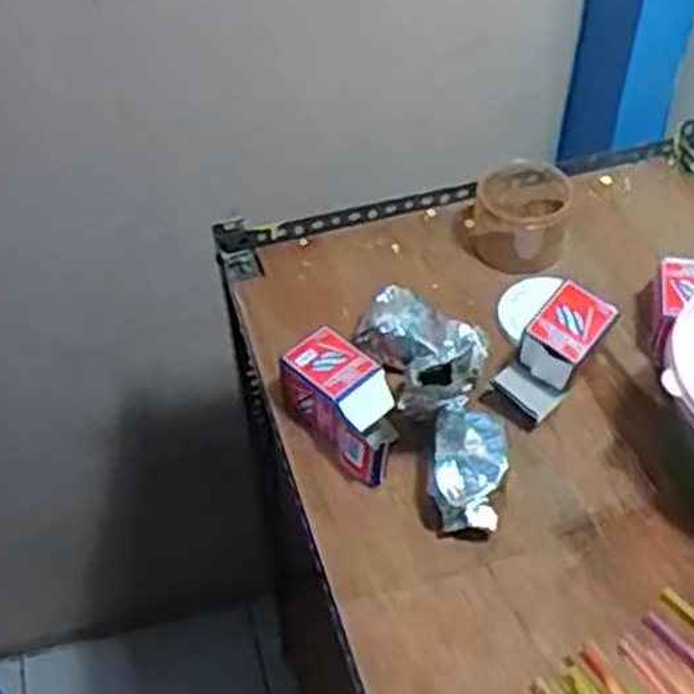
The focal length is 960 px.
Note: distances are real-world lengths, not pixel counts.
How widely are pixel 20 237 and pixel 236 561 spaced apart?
2.230 feet

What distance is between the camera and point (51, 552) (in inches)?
59.43

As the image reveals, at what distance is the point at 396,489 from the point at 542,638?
154mm

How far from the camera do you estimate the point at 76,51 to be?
0.966 m

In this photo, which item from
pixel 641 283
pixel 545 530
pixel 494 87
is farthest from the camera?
pixel 494 87

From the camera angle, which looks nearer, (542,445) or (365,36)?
(542,445)

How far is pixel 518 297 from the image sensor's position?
2.843 feet

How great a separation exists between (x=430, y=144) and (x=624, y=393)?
593mm

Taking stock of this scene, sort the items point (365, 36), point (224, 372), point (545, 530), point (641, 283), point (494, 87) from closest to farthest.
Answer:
1. point (545, 530)
2. point (641, 283)
3. point (365, 36)
4. point (494, 87)
5. point (224, 372)

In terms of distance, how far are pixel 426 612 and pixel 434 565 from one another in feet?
0.120

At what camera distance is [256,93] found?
1127 mm

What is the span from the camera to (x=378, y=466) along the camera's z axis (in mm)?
746

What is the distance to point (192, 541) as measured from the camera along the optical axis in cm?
155.3

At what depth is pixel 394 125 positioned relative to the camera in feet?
4.118

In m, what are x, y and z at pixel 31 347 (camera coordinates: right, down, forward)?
(-0.424, 0.000, 1.278)

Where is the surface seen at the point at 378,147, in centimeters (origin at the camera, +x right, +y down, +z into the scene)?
(4.2, -26.5, 127.2)

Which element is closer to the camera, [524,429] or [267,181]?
[524,429]

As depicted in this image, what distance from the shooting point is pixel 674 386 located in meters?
0.675

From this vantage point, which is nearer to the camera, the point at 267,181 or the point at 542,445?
the point at 542,445

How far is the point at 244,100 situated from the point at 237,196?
6.02 inches

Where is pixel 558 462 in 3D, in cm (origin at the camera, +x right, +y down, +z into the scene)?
(16.7, 9.2, 76.0)

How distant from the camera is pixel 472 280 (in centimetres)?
89.2
